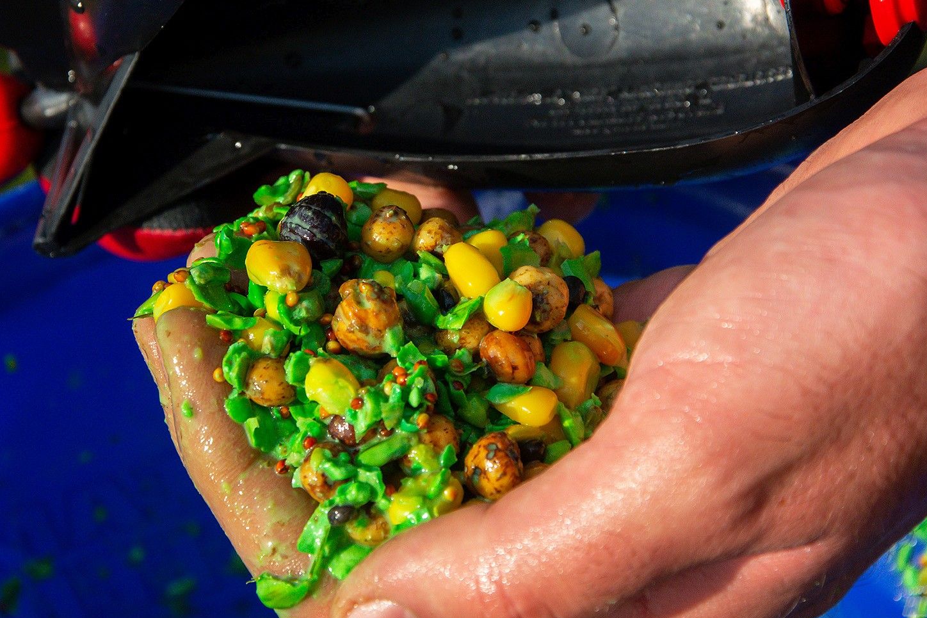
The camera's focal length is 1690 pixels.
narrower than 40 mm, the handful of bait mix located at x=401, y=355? no
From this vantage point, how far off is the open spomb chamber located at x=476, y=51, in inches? Its depth is about 12.8 in.
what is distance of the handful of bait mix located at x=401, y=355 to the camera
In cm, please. It's 25.7 cm away.
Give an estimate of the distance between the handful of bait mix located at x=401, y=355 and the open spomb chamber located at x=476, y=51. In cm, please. It comes to 8.8 cm.
